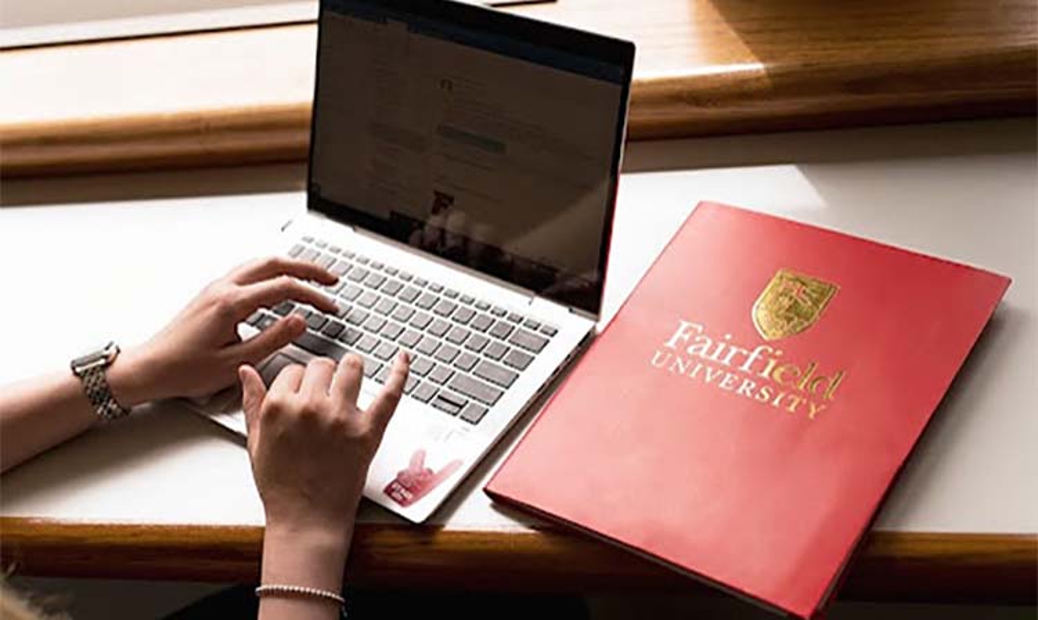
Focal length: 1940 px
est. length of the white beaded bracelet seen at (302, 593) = 0.06 m
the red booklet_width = 0.25 m
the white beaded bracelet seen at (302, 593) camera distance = 1.31 m
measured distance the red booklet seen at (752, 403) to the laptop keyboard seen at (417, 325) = 0.27 m
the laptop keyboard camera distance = 1.48 m
